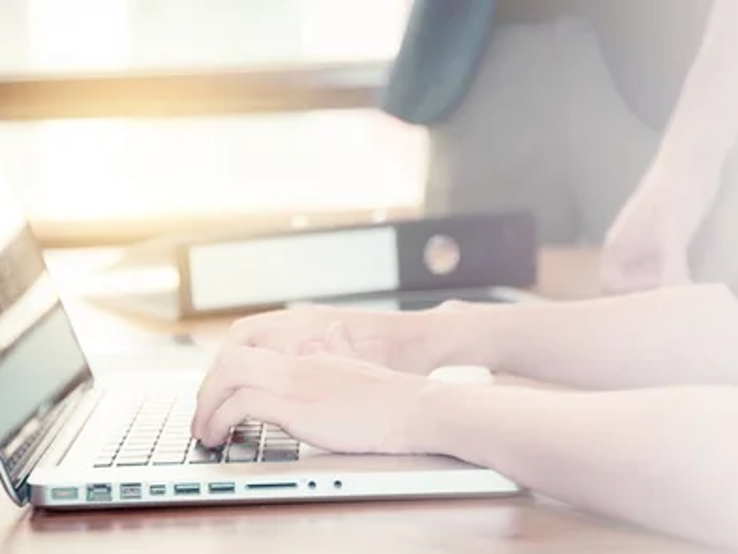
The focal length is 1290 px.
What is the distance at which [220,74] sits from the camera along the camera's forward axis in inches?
114

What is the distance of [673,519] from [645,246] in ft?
2.49

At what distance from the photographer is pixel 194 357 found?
3.85 feet

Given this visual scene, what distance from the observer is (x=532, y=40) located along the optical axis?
2.34 metres

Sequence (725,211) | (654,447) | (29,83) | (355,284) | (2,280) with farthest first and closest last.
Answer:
(29,83)
(725,211)
(355,284)
(2,280)
(654,447)

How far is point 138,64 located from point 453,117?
0.93m

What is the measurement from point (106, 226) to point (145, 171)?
1.30 ft

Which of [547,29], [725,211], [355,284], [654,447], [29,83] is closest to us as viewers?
[654,447]

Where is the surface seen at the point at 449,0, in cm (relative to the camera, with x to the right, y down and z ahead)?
(14, -48, 225)

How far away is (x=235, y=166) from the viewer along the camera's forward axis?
3101mm

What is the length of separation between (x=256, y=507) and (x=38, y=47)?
2.48m

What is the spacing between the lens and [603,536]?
26.2 inches

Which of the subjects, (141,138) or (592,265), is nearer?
(592,265)

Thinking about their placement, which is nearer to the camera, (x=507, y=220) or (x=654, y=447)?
(x=654, y=447)

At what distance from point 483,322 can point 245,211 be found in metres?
2.00

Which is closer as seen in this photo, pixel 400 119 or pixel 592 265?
pixel 592 265

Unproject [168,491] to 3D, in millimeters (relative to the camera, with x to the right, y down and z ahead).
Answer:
(-111, 118, 713)

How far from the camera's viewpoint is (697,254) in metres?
1.74

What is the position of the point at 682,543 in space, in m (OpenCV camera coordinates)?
(0.16, 0.13, 0.65)

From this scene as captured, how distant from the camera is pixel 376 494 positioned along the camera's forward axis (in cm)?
72

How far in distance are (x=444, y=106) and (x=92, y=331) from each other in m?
1.15

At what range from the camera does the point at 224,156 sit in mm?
3085

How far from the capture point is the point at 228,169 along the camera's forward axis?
10.2ft
